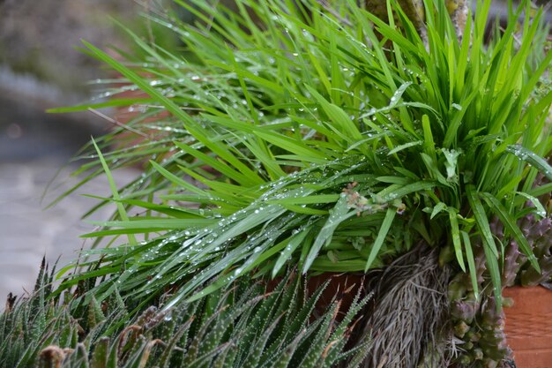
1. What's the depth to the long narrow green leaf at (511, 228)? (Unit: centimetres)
109.0 centimeters
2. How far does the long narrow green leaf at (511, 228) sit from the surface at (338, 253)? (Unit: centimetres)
19.2 centimeters
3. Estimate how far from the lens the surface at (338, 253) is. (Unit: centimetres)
114.7 centimeters
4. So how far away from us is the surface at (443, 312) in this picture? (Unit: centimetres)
114.3 centimeters
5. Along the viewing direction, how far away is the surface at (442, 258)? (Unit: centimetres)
114.4 centimeters
